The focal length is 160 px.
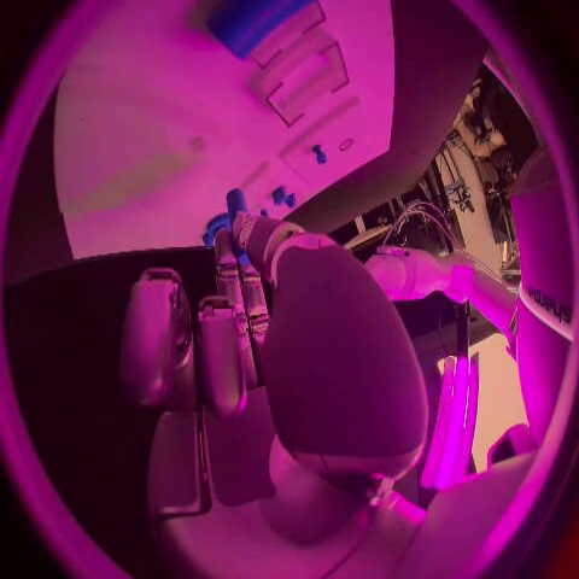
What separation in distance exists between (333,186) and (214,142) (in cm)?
25.9

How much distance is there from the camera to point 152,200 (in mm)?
138

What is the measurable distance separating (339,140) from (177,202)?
8.72 inches

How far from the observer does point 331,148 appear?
19.1 centimetres

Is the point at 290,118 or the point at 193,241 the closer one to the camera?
the point at 290,118

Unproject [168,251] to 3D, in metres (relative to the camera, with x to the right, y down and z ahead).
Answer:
(-0.217, -0.054, 0.247)

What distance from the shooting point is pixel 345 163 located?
239 mm

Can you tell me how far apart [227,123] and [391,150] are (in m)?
0.304

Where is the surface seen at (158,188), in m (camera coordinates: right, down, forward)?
(-0.139, -0.086, 0.130)

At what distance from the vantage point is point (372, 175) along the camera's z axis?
0.316m

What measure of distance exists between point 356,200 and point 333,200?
114 mm

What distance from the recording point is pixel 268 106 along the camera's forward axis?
11.3 cm

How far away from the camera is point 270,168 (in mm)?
193

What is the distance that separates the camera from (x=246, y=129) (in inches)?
5.03

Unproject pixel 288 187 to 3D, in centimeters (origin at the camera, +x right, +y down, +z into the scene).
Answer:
(0.4, -13.4, 24.9)

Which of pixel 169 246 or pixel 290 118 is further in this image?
pixel 169 246

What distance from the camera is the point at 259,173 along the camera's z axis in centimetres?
19.4

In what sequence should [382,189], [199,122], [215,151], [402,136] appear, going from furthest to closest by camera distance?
1. [382,189]
2. [402,136]
3. [215,151]
4. [199,122]

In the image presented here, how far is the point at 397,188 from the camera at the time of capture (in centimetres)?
44.9

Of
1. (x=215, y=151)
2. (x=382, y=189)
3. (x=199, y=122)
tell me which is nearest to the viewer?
(x=199, y=122)

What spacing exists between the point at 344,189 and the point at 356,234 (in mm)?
1356

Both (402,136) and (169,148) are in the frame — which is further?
(402,136)

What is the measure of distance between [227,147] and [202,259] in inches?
8.91
